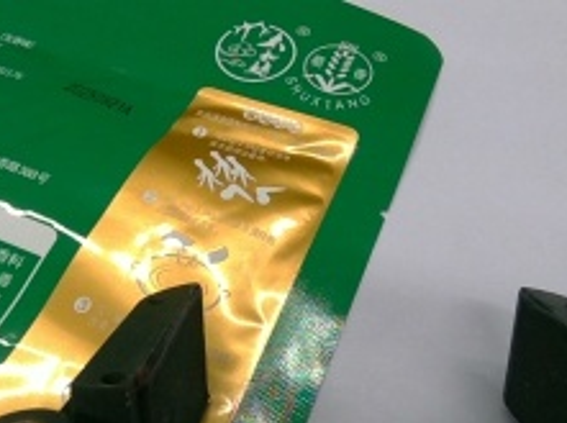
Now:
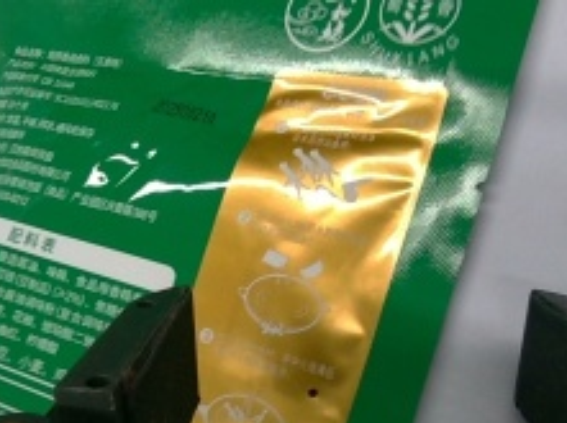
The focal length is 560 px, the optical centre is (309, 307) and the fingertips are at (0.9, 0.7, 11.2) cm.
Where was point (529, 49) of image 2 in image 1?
[425, 118]
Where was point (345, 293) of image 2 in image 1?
[248, 281]
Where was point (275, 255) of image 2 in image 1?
[180, 235]
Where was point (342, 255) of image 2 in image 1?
[250, 247]
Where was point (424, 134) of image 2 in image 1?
[335, 164]
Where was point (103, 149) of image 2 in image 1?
out of view
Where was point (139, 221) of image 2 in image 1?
[26, 180]
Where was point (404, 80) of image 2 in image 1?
[321, 119]
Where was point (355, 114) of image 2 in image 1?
[273, 136]
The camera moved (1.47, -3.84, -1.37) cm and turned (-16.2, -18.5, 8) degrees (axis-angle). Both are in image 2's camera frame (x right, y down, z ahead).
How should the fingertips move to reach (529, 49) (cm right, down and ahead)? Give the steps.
In image 1: (425, 118)
Lens distortion: small
With the camera's turn undone = (425, 118) rotated by (16.2, 18.5, -8) degrees = (625, -163)
Parallax in y = -163 − 49 = -212 px
Pixels from centre = -163 − 307 = -470 px
Depth = (focal length × move down − pixels from centre × move ahead) / parallax = (560 × (-3.84) − (-470) × (-1.37)) / (-212) = (-2150.4 − 643.9) / (-212) = -2794.3 / (-212) = 13.2 cm
Right of the camera = (x − centre x) × depth / focal length = (529 − 309) × 13.2 / 560 = 5.2 cm
Down from the camera = (y − centre y) × depth / focal length = (49 − 307) × 13.2 / 560 = -6.1 cm
Offset = (right, down, depth) − fingertips = (5.2, -6.1, 13.2) − (0.9, 0.7, 11.2) = (4.3, -6.8, 2.0) cm
Between the fingers? no
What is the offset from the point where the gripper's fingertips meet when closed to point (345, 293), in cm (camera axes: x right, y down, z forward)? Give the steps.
In image 1: (248, 281)
Lens distortion: small
With the camera's turn undone = (248, 281) rotated by (16.2, 18.5, -8) degrees = (418, 109)
Parallax in y = 109 − 293 = -184 px
Pixels from centre = 109 − 307 = -198 px
Depth = (focal length × move down − pixels from centre × move ahead) / parallax = (560 × (-3.84) − (-198) × (-1.37)) / (-184) = (-2150.4 − 271.26) / (-184) = -2421.66 / (-184) = 13.2 cm
Right of the camera = (x − centre x) × depth / focal length = (345 − 309) × 13.2 / 560 = 0.8 cm
Down from the camera = (y − centre y) × depth / focal length = (293 − 307) × 13.2 / 560 = -0.3 cm
Offset = (right, down, depth) − fingertips = (0.8, -0.3, 13.2) − (0.9, 0.7, 11.2) = (-0.1, -1.0, 2.0) cm
Between the fingers? no
